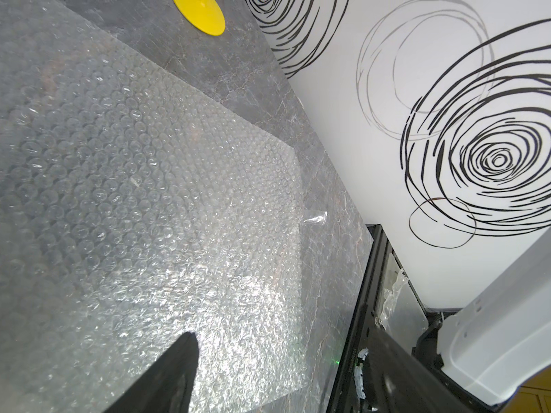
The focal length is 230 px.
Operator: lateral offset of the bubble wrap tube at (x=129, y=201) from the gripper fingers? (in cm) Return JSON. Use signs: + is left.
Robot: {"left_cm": 11.9}
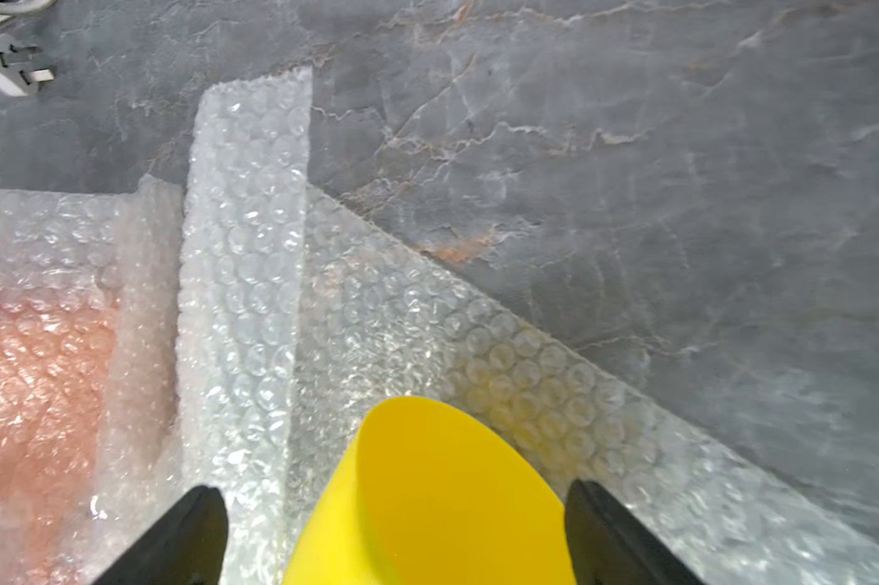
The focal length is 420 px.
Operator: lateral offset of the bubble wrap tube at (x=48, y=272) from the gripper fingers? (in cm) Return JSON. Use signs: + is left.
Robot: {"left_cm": 15.9}
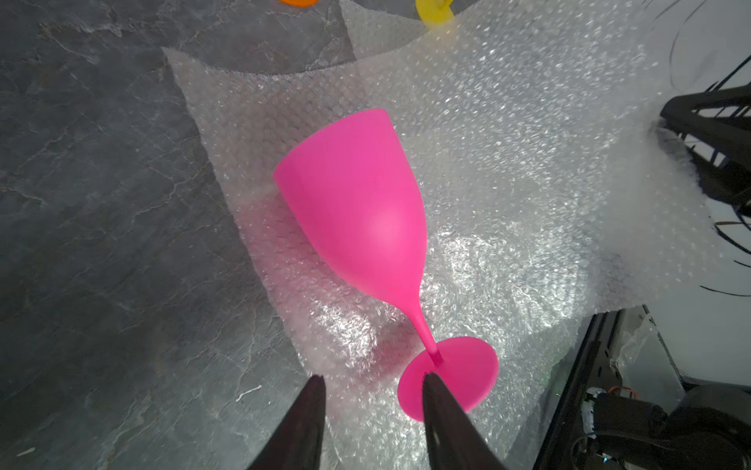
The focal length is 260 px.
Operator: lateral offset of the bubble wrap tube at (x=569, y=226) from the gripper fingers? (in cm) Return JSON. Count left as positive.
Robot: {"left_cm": -18.2}
